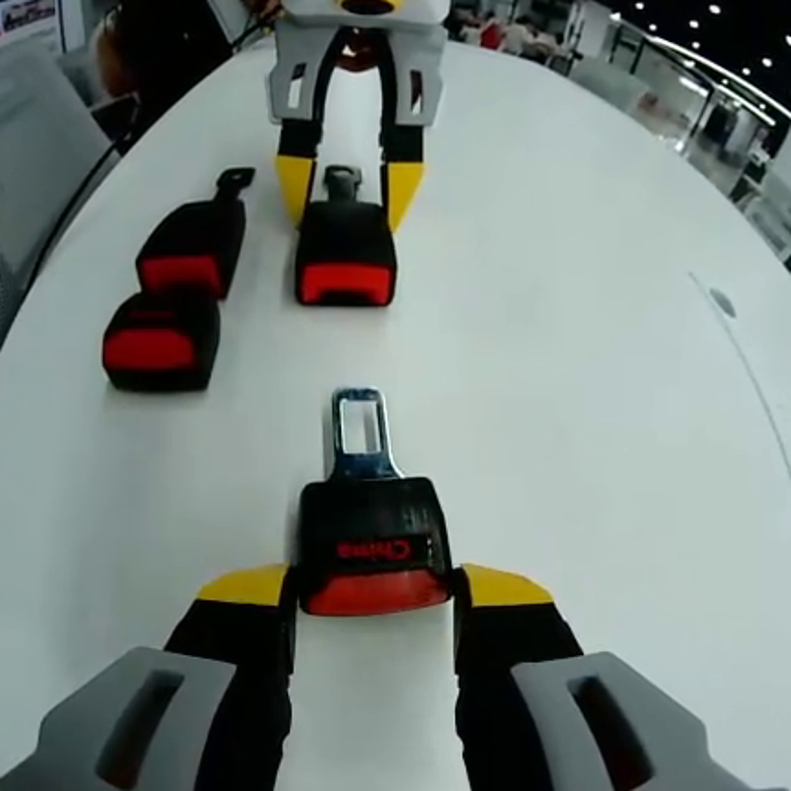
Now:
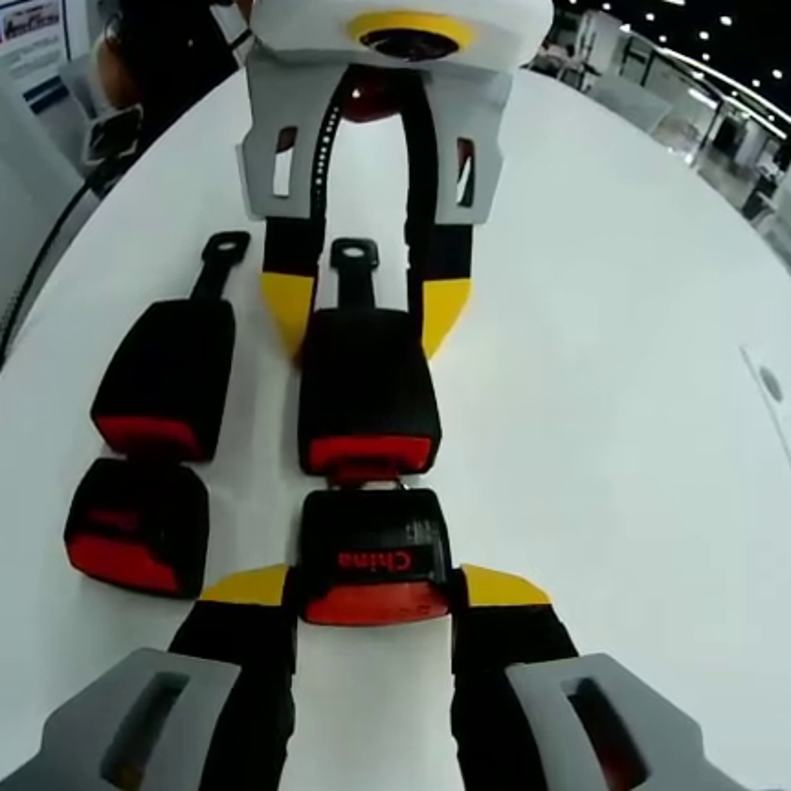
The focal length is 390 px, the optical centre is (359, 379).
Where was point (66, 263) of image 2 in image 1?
[99, 196]
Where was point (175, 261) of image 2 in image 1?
[192, 191]
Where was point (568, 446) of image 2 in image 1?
[512, 302]
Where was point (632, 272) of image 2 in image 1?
[581, 203]
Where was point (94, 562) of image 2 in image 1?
[129, 356]
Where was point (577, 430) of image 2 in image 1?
[521, 293]
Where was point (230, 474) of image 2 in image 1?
[238, 311]
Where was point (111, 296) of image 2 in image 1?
[142, 212]
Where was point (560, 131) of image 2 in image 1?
[531, 102]
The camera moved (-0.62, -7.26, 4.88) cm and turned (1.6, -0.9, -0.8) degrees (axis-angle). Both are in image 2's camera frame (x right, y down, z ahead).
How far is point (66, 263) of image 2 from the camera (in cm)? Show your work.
In image 1: (99, 196)
Lens distortion: too large to triangulate
Depth ≈ 22.4 cm
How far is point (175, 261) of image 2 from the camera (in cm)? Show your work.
In image 1: (192, 191)
Lens distortion: too large to triangulate
Depth ≈ 22.6 cm
